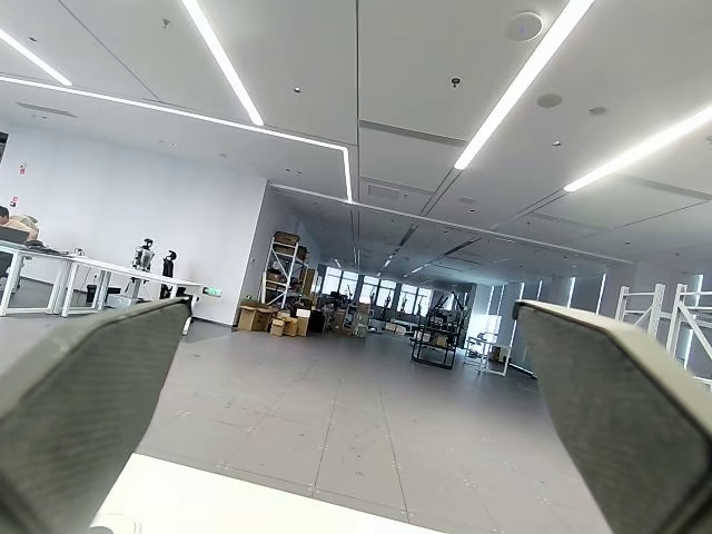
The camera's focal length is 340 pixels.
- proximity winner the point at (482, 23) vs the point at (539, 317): the point at (539, 317)
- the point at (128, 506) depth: 14.0 inches
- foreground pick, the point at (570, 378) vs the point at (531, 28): the point at (570, 378)
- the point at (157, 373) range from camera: 3.2 inches
